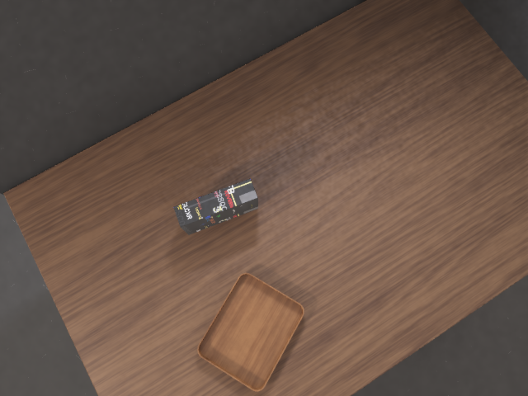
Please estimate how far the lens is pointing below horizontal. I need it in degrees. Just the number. 76
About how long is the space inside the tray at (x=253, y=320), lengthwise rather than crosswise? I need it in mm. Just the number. 172
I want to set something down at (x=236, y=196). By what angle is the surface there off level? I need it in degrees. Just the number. 0
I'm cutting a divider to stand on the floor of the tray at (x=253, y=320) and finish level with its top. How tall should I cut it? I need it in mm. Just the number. 18
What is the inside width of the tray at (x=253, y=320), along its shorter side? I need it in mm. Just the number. 139
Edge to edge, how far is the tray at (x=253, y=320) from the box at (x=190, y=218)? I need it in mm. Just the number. 113
